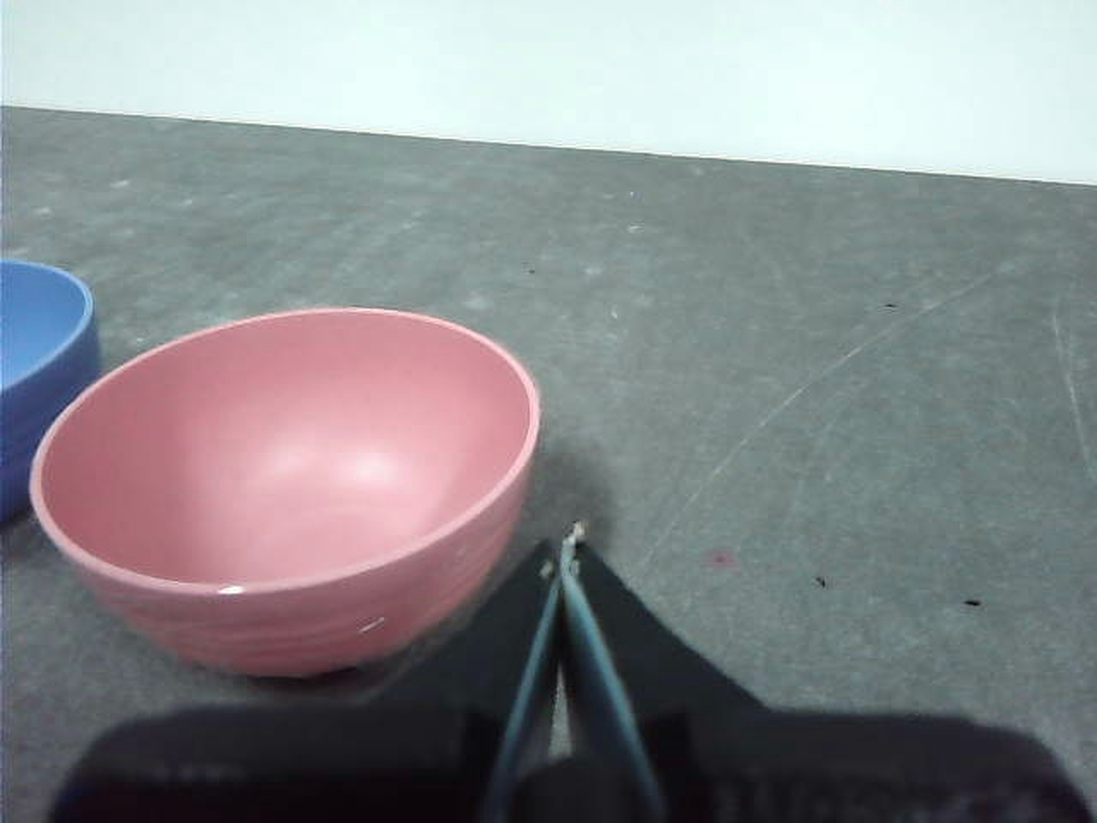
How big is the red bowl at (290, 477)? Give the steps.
Physical size ≈ 13.7 cm
Edge pixels: (31, 492), (525, 492)
Size in pixels = 525 - 31 = 494 px
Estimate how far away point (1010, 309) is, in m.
0.474
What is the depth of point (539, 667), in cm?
9.8
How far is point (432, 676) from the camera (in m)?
0.085
